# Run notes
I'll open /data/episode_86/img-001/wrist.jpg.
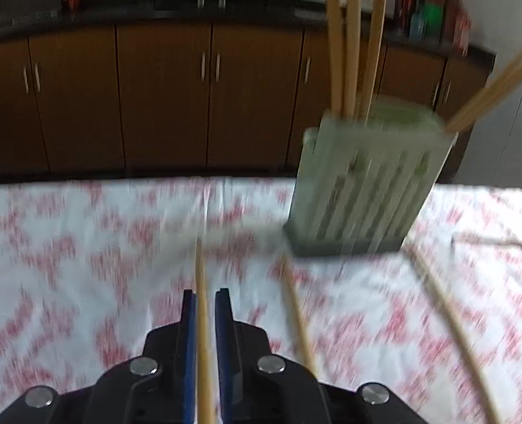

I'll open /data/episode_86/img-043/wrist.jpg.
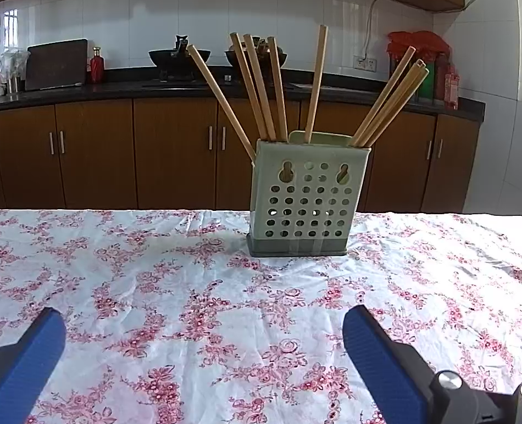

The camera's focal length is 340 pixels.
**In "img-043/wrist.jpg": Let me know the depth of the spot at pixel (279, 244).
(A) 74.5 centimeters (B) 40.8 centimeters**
(B) 40.8 centimeters

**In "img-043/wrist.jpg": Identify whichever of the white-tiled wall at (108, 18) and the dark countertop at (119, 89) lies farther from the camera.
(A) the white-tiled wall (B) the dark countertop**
(A) the white-tiled wall

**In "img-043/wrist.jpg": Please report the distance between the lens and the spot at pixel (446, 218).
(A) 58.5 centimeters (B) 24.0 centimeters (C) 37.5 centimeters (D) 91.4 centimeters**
(A) 58.5 centimeters

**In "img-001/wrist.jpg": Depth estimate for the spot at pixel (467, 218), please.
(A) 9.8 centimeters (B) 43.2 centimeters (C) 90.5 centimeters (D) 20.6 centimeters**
(B) 43.2 centimeters

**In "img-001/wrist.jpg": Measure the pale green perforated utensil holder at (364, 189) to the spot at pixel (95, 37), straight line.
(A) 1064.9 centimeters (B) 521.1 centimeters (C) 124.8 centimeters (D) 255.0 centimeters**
(C) 124.8 centimeters

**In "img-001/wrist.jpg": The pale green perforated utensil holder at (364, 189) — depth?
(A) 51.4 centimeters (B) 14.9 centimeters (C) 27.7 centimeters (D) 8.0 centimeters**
(C) 27.7 centimeters

